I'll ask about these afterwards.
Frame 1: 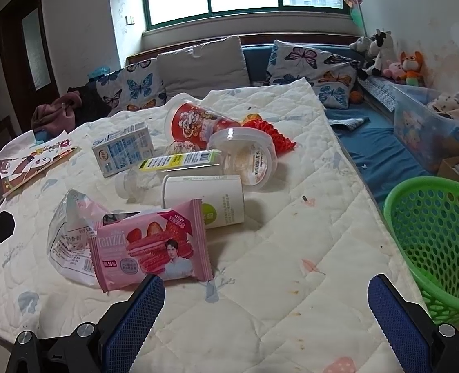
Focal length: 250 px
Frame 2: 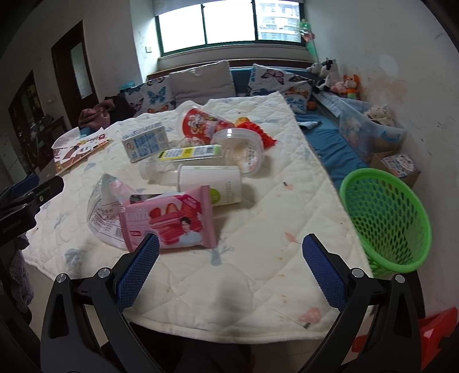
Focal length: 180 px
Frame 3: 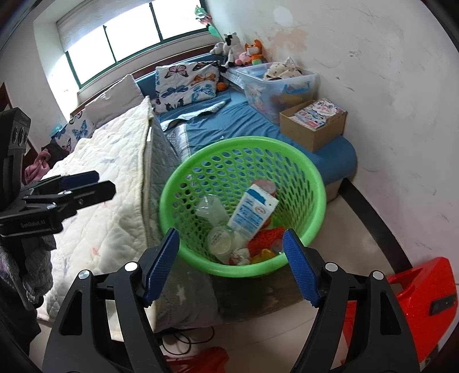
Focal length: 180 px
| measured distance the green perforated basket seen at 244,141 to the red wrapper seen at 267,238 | 21.4 centimetres |
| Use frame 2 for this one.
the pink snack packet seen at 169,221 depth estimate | 19.6 centimetres |
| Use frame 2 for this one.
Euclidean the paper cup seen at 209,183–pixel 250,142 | 10.5 centimetres |
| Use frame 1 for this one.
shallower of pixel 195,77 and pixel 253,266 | Pixel 253,266 |
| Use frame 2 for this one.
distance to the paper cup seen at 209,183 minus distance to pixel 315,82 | -113.1 centimetres |
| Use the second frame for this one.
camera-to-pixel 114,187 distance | 24.4 centimetres |
